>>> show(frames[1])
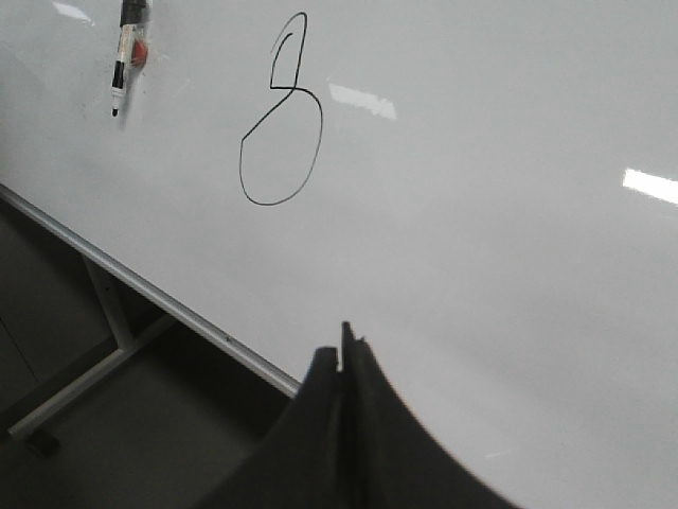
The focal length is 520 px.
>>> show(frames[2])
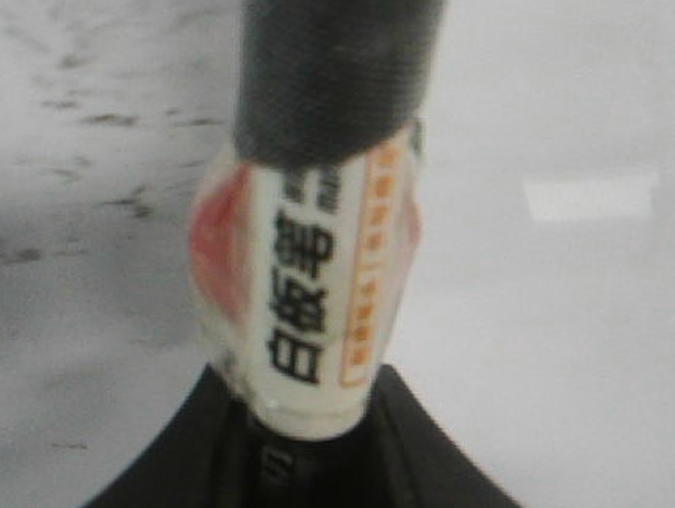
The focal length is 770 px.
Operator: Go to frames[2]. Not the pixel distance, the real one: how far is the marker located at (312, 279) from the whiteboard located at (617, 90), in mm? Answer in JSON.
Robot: {"result_mm": 74}
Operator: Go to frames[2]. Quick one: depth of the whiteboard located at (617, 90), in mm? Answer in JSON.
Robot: {"result_mm": 129}
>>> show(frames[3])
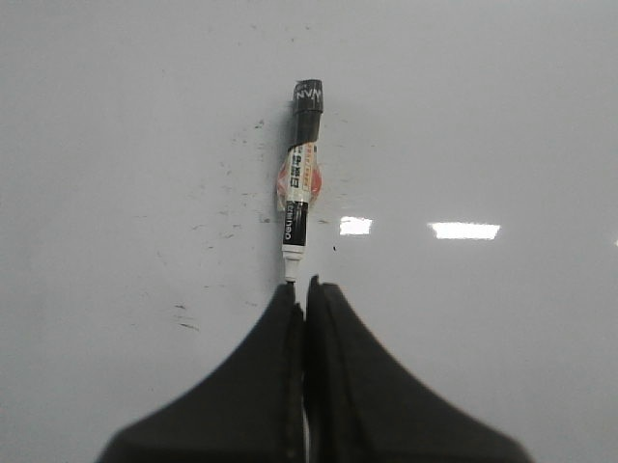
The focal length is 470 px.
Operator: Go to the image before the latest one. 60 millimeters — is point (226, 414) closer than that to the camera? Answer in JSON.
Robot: {"result": false}
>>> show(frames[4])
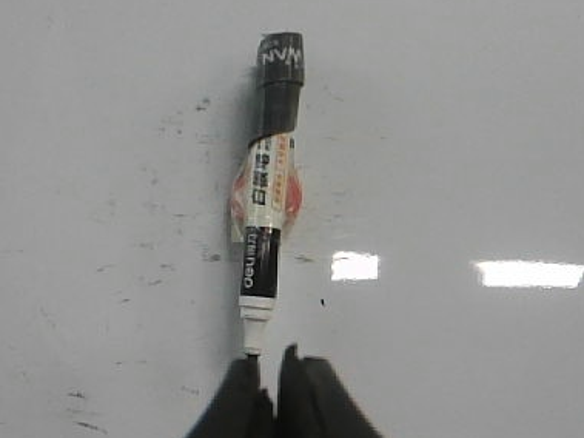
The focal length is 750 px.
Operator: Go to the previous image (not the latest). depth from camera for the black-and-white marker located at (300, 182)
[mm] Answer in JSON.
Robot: {"result_mm": 302}
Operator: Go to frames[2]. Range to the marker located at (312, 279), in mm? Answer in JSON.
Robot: {"result_mm": 82}
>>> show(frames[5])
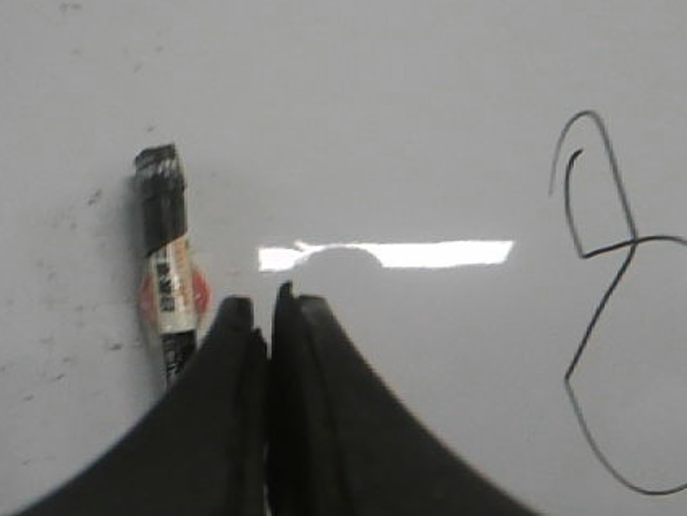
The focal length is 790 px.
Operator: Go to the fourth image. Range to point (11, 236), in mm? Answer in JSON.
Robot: {"result_mm": 327}
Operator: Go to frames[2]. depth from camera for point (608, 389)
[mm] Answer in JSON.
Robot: {"result_mm": 182}
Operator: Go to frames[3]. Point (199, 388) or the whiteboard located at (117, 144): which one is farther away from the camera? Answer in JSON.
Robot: {"result": "whiteboard located at (117, 144)"}
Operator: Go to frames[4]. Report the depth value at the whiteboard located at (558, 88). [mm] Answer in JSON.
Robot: {"result_mm": 336}
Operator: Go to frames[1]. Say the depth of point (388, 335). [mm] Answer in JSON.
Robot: {"result_mm": 448}
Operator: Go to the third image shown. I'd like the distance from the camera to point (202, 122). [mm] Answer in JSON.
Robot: {"result_mm": 332}
